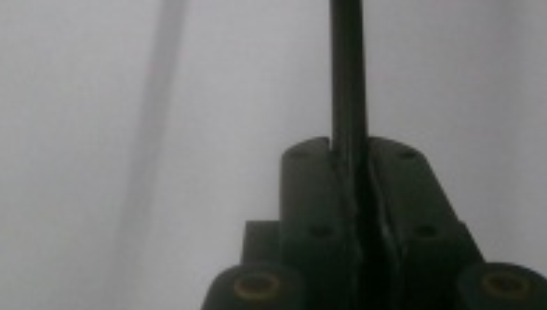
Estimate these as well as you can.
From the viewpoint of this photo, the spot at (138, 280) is 15 centimeters away.
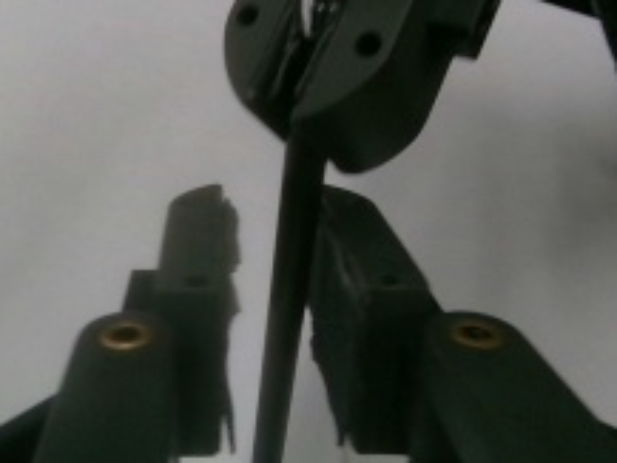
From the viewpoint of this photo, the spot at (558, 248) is 29 centimeters away.
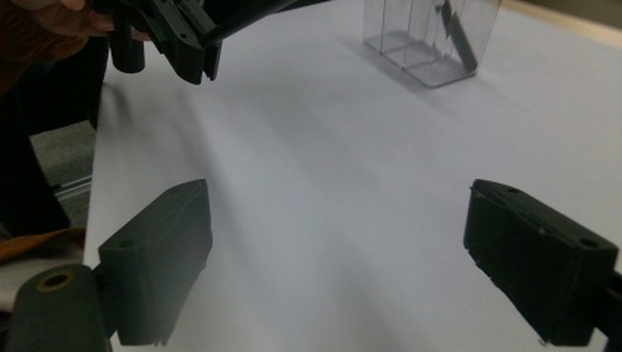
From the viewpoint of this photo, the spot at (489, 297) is 16 centimeters away.
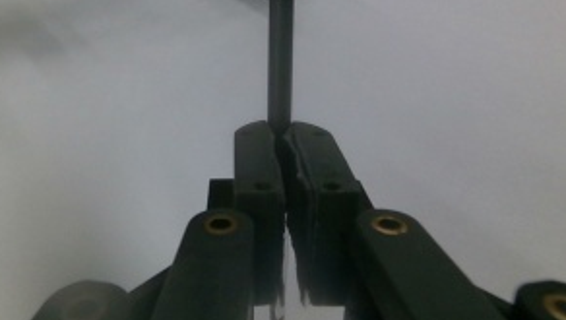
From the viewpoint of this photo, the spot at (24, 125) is 29 centimeters away.
